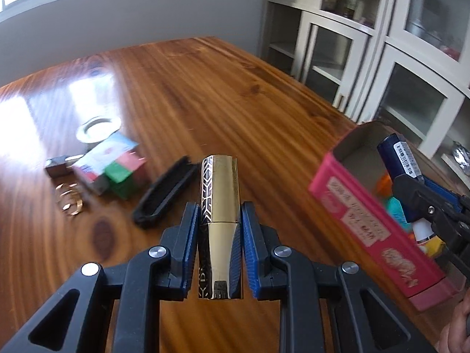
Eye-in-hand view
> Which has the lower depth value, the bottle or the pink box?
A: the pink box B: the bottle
B
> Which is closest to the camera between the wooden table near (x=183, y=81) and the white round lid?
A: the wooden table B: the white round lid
B
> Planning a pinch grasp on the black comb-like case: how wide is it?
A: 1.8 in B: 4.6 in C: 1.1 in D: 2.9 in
C
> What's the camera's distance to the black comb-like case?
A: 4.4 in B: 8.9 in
B
